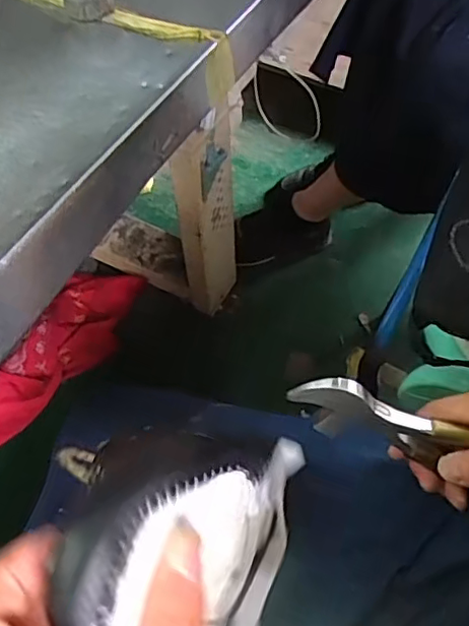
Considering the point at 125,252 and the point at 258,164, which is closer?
the point at 125,252

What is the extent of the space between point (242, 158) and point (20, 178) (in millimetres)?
1025

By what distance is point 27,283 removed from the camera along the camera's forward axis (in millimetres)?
393

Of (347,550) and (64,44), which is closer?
(347,550)

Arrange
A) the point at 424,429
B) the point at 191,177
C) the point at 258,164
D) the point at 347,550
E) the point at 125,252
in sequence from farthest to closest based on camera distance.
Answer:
the point at 258,164 > the point at 125,252 > the point at 191,177 > the point at 347,550 > the point at 424,429

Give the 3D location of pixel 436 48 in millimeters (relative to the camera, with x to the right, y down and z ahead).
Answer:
(271, -357, 802)

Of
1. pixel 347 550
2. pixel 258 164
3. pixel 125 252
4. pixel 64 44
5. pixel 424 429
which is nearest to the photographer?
pixel 424 429

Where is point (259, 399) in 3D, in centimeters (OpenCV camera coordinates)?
(3.9, 13.7, 95.6)

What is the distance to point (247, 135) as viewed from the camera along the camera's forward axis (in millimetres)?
1425

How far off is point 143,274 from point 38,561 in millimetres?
945

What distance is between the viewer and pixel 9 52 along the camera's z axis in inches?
19.90

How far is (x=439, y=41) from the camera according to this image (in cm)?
79.6

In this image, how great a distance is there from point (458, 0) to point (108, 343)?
0.809 m

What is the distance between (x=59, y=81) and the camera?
477 millimetres

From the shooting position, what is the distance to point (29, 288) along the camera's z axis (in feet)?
1.291

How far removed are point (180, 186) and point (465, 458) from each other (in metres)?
0.573

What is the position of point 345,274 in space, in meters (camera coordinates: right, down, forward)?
(0.226, -0.078, 1.228)

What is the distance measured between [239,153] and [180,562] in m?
1.283

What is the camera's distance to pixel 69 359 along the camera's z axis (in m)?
1.117

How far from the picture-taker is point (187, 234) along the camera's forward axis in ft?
3.018

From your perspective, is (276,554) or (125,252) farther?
(125,252)

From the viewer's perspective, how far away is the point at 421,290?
1.847ft

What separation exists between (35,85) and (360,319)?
2.633 ft
